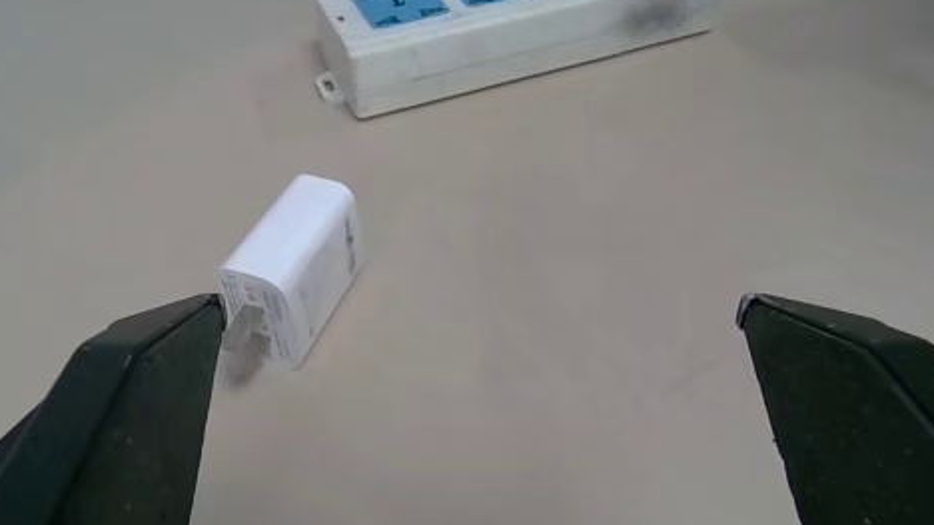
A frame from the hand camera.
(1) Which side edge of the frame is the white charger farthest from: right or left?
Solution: right
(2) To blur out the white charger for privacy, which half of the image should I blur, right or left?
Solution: left
